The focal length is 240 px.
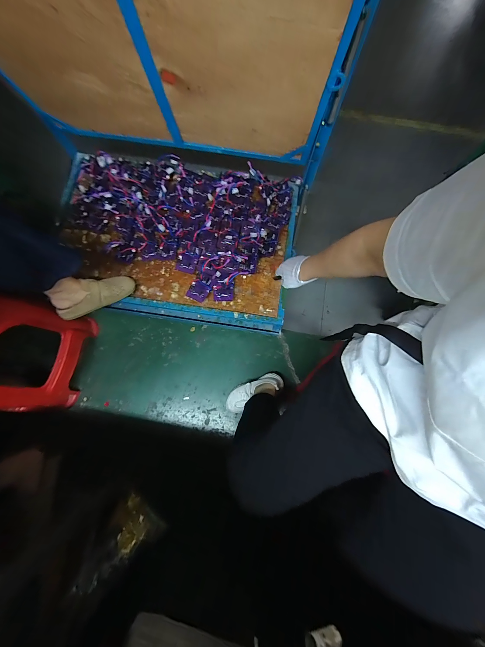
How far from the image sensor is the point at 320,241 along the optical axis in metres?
1.58

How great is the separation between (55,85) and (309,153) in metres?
0.73

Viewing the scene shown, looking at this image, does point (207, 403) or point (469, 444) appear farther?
point (207, 403)

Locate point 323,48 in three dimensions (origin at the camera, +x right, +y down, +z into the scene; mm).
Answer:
(158, -538, 476)

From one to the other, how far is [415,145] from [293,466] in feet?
5.28

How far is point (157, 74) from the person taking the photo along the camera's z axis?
58.5 centimetres

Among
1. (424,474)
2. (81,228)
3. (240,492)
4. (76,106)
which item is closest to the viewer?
(424,474)

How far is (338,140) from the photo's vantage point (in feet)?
4.15

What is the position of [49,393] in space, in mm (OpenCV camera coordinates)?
(-645, 233, 812)

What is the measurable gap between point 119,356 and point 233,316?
52.5cm

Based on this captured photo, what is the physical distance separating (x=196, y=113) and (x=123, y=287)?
54.4 centimetres

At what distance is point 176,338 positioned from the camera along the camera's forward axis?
1012mm

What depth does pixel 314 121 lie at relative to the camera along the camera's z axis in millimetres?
650

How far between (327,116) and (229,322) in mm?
672

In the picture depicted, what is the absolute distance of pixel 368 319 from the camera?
1.04 meters

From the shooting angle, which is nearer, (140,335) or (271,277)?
(271,277)

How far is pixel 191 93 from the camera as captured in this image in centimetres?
61.7

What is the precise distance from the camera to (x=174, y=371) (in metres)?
0.98

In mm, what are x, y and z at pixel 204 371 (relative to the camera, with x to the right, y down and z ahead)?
(-154, 197, 990)

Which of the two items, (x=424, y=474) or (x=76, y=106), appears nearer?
(x=424, y=474)

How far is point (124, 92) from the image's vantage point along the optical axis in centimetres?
64.8

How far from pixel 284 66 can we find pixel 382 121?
1163mm

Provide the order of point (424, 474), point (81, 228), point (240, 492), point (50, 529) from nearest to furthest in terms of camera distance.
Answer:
point (424, 474)
point (240, 492)
point (50, 529)
point (81, 228)
